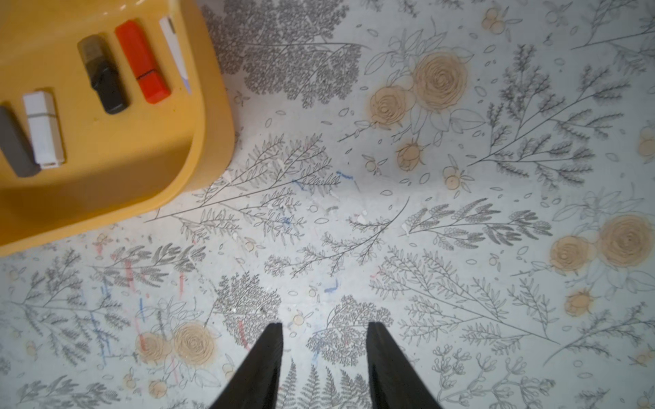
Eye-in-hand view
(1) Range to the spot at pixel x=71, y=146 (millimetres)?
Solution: Around 192 millimetres.
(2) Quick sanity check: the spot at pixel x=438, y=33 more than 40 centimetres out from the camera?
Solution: No.
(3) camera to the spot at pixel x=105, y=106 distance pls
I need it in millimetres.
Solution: Around 178 millimetres.
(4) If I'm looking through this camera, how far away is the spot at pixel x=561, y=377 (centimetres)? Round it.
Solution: Around 19 centimetres.
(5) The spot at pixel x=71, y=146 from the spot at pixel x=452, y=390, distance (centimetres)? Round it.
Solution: Around 38 centimetres.
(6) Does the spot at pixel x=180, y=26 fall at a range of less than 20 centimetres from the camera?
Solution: Yes.
